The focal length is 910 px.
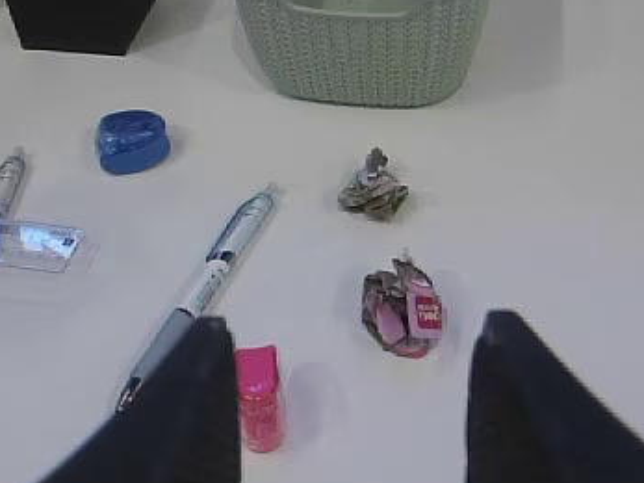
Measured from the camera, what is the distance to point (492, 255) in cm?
46.5

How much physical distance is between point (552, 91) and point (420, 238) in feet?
0.48

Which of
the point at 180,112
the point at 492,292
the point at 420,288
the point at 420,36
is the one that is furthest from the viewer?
the point at 180,112

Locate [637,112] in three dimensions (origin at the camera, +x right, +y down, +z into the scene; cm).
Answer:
(18.7, -7.6, 53.1)

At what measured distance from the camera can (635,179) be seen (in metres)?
0.49

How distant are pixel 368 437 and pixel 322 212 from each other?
0.14m

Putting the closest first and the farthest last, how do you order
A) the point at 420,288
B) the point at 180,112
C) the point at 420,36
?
the point at 420,288
the point at 420,36
the point at 180,112

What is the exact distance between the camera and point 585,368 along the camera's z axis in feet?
1.37

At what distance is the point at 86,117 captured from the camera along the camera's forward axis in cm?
55.7

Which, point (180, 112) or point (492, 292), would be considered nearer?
point (492, 292)

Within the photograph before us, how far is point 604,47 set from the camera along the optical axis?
57.3 centimetres

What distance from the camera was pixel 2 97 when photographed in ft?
1.88

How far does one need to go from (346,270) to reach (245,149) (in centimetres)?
11.0

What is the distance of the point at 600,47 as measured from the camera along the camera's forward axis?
57.3 cm

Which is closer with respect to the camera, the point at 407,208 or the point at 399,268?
the point at 399,268

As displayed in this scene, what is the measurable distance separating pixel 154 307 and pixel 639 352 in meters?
0.23

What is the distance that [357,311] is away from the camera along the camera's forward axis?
0.45m

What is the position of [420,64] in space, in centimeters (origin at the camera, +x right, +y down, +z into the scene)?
(5.6, -10.1, 51.1)

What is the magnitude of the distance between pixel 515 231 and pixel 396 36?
0.12 metres

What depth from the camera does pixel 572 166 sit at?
0.50 metres

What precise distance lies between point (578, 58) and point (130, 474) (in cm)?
53.5

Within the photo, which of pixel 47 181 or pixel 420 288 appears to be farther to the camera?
pixel 47 181

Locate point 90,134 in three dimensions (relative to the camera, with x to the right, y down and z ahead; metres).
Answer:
(-0.138, -0.064, 0.546)
